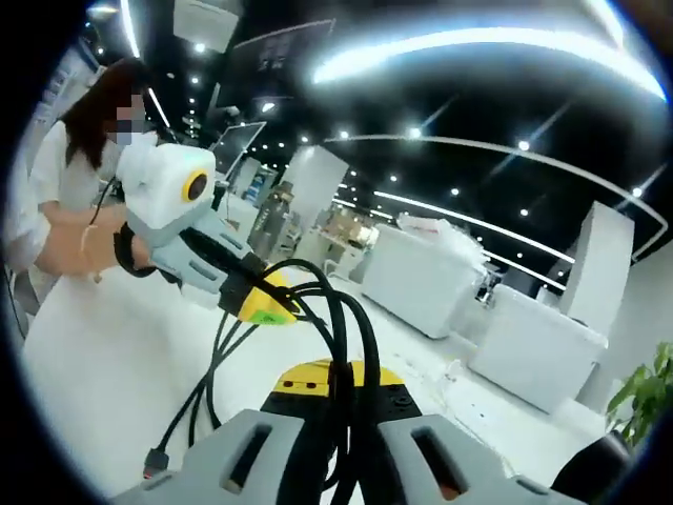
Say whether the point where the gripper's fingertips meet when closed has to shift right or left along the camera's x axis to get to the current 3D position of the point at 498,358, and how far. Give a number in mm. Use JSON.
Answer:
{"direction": "right", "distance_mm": 384}

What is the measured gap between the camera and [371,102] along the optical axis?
283.5cm

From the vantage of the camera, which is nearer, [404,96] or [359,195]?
[404,96]

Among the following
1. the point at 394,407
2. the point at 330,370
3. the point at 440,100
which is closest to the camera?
the point at 394,407

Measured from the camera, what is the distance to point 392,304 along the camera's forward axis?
74.5cm

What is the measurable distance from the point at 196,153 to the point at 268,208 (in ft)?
1.170

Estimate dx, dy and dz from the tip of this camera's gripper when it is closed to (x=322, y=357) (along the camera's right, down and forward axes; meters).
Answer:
(-0.051, 0.107, 0.191)

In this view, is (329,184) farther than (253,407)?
Yes

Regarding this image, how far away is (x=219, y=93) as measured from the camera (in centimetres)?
73.8

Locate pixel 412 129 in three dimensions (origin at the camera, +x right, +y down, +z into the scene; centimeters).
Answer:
(100.1, -190.3, 295.9)

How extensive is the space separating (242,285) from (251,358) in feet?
0.447

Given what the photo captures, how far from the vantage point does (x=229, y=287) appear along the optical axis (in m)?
0.150

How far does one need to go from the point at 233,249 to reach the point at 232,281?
0.117ft

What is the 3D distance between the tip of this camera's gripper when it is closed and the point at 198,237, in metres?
0.161

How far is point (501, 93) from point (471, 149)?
1.355 metres

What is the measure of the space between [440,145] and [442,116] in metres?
0.792

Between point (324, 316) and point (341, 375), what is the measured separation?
0.408 meters

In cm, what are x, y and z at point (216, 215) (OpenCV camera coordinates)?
(-12.7, -3.7, 18.6)

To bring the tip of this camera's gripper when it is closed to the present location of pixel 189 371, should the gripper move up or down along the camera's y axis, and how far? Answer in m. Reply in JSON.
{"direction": "down", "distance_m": 0.065}

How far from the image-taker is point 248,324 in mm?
308

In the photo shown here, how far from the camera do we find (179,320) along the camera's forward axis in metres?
0.219

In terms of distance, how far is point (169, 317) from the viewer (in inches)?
8.28

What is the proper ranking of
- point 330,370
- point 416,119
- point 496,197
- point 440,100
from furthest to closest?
point 496,197 > point 416,119 > point 440,100 > point 330,370

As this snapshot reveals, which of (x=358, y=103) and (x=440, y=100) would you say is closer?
(x=440, y=100)

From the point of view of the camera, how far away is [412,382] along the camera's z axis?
33.6 centimetres

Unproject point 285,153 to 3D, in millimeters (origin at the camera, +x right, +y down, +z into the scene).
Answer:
(-1539, -2463, 4940)

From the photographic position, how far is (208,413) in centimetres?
12.6
